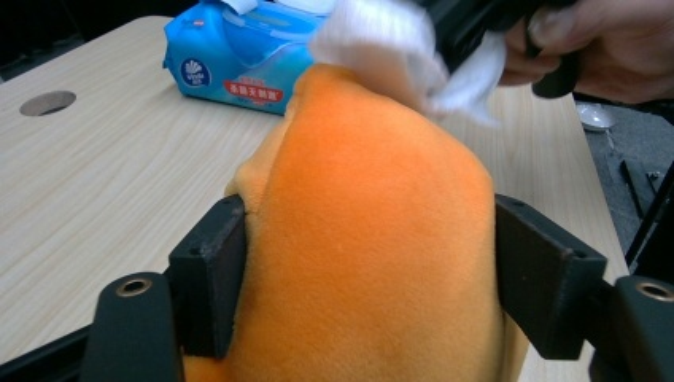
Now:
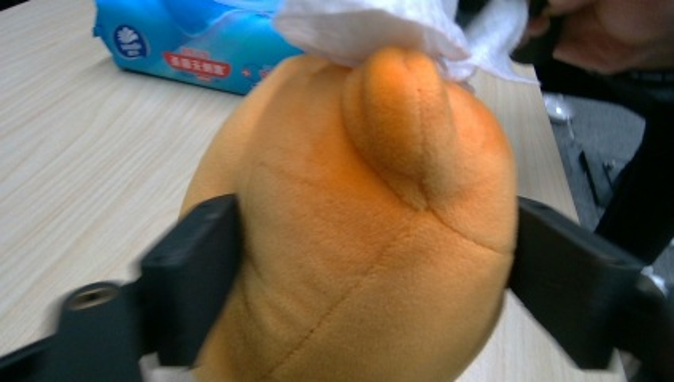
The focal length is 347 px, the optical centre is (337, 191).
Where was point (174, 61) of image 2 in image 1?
[232, 88]
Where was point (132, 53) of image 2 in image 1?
[196, 82]
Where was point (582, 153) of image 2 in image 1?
[623, 163]
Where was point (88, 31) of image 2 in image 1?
[153, 62]
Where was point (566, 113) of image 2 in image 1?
[605, 121]
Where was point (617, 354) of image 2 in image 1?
on the gripper
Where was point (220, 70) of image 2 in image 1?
[273, 96]
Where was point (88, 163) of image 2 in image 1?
[164, 180]
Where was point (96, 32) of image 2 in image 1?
[165, 65]
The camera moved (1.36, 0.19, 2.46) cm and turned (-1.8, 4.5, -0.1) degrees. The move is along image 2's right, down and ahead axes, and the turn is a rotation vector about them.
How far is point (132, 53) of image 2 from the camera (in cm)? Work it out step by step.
Match in image 1: (196, 82)
Lens distortion: small
Corrected for the turn = (196, 82) rotated by (1.8, -4.5, 0.1) degrees = (162, 65)
Parallax in x = 162 − 132 = 30 px
Pixels from centre = 162 − 337 = -175 px
Depth = (focal length × move right − pixels from centre × move ahead) / parallax = (347 × 1.36 − (-175) × 2.46) / 30 = (471.92 − (-430.5)) / 30 = 902.42 / 30 = 30.1 cm
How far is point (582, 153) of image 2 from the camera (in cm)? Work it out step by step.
Match in image 1: (623, 163)
Lens distortion: small
Corrected for the turn = (623, 163) rotated by (1.8, -4.5, 0.1) degrees = (581, 154)
Parallax in x = 581 − 582 = -1 px, too small to triangulate
Depth ≈ 128.2 cm
